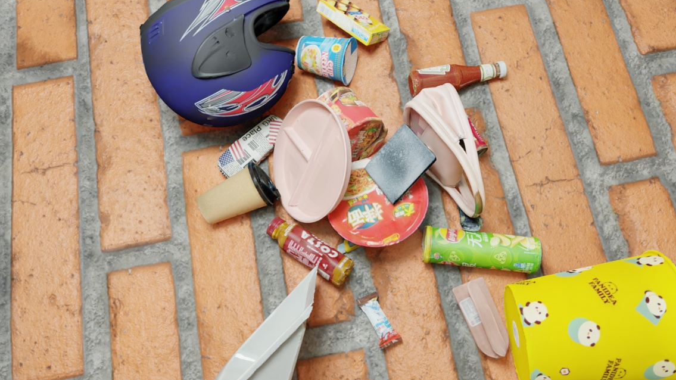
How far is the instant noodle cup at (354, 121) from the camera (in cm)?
107.2
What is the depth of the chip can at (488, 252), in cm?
102.9
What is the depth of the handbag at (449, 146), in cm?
100.5
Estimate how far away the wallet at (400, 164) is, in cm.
100.2
